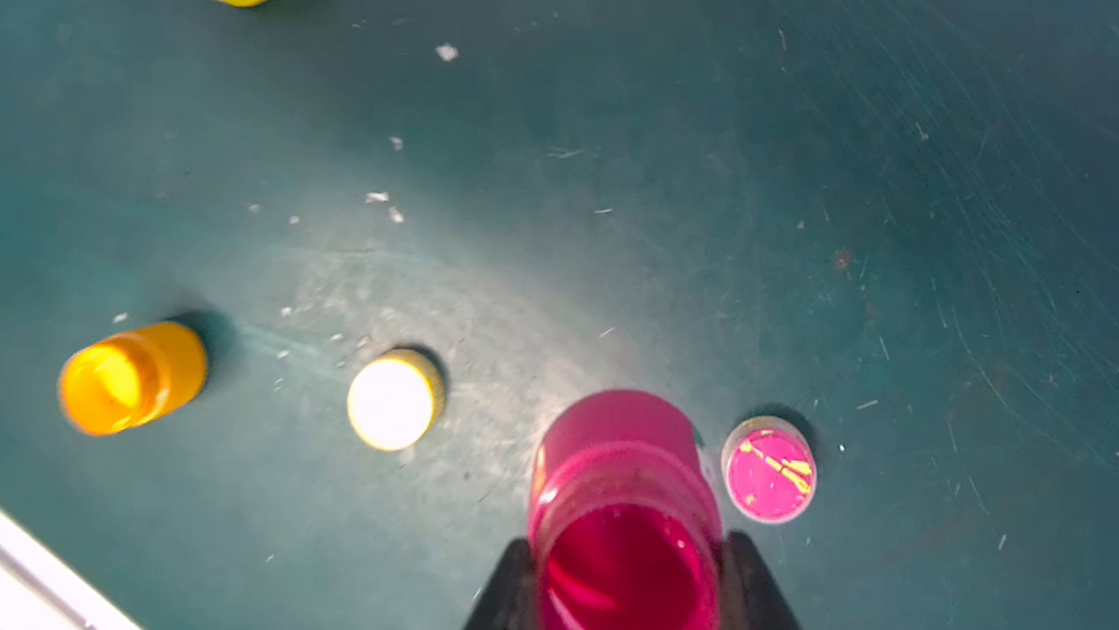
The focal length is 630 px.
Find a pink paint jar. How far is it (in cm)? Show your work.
Position in the image: (623, 521)
Endpoints: (536, 563), (718, 544)
Size in the image = √((718 - 536)² + (563 - 544)²) = 183 px
Real size ≈ 2.5 cm
Distance from the camera = focal length × real size / size in the image = 630 × 2.5 / 183 = 8.6 cm
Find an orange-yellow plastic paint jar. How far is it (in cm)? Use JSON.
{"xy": [128, 380], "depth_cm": 22.6}
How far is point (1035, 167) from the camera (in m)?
0.230
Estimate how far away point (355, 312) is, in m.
0.253
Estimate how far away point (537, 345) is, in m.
0.248
